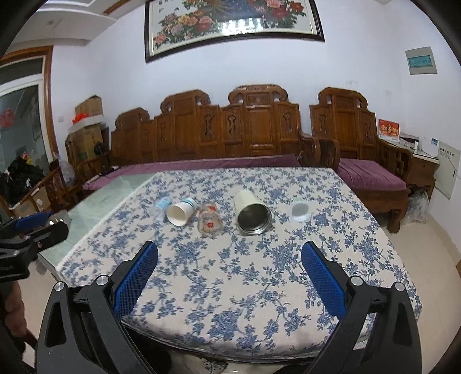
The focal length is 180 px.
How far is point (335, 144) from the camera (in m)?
0.843
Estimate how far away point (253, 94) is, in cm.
136.6
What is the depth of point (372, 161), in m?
1.183
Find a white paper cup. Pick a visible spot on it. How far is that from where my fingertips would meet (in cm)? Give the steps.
Where the fingertips would meet: at (231, 242), depth ~ 12.9 cm
White paper cup: at (180, 212), depth ~ 50.1 cm
Forward = object depth - fingertip depth = 50.1 - 12.9 = 37.2 cm
Right of the fingertips ~ -14.4 cm
Down from the fingertips ~ 1.8 cm
Straight-line distance = sqrt(forward**2 + right**2 + down**2) = sqrt(37.2**2 + (-14.4)**2 + 1.8**2) = 39.9 cm
